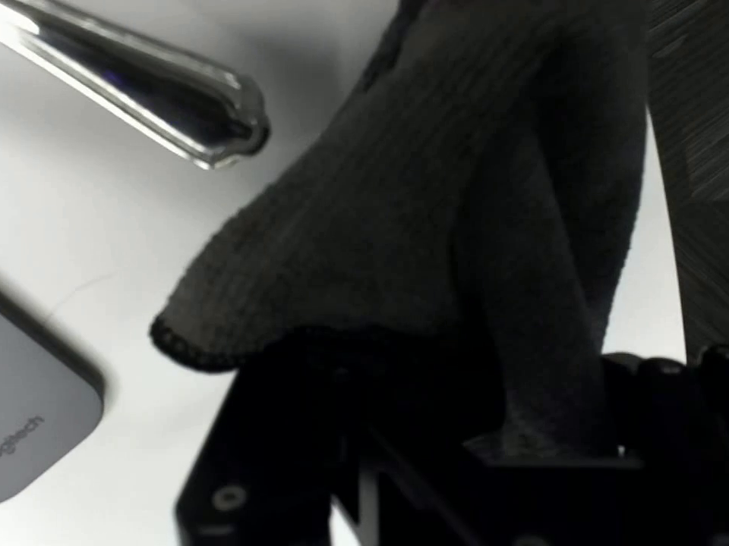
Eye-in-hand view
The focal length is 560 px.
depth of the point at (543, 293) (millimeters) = 119
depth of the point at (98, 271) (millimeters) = 153
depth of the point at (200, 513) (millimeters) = 81
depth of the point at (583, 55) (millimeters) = 107
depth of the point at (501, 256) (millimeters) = 119
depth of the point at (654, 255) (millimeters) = 242
